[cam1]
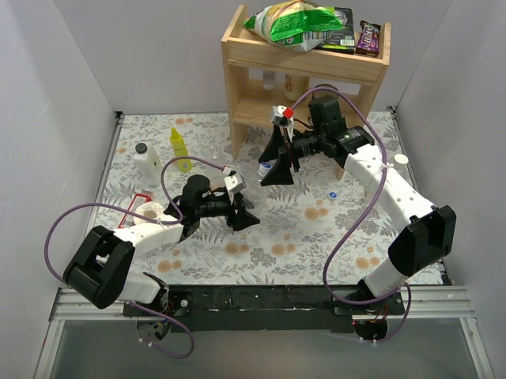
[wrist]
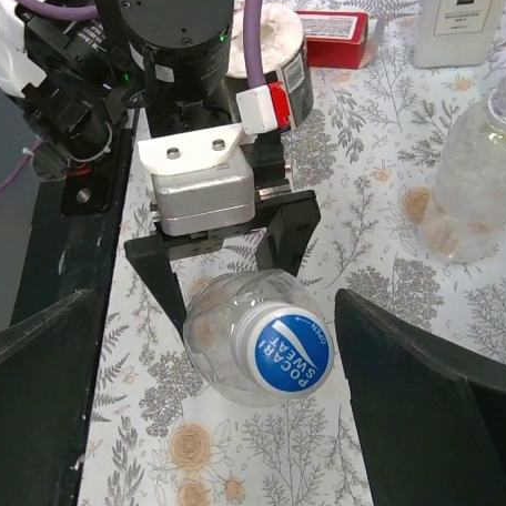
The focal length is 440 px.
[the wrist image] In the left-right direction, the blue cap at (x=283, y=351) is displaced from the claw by 2 cm right.
